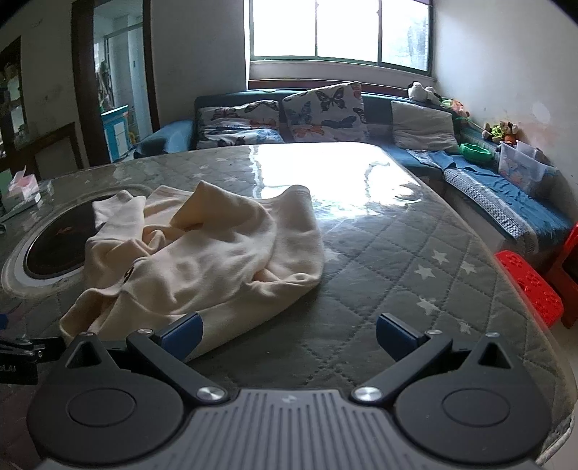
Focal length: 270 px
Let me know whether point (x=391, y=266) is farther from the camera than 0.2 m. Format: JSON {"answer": true}
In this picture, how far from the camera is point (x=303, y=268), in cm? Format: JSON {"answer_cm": 24.5}
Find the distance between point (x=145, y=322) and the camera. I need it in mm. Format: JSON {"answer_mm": 170}
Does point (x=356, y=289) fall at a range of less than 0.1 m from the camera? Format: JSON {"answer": false}
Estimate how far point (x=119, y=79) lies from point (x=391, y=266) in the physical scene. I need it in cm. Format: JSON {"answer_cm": 483.8}
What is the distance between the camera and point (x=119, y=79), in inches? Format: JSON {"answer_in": 118.2}
